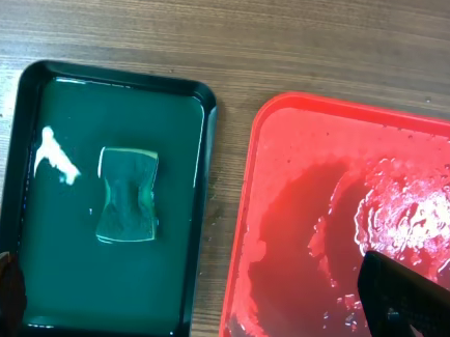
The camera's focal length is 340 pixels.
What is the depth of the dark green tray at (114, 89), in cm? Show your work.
Physical span ≈ 19.2 cm
Edge pixels: (3, 194), (203, 218)
Span in pixels = √((203 − 3)² + (218 − 194)²) = 201 px
Depth = focal length × physical span / span in pixels = 340 × 19.2 / 201 = 32.5 cm
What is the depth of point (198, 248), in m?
0.342
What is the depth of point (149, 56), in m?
0.361
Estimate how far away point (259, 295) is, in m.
0.361
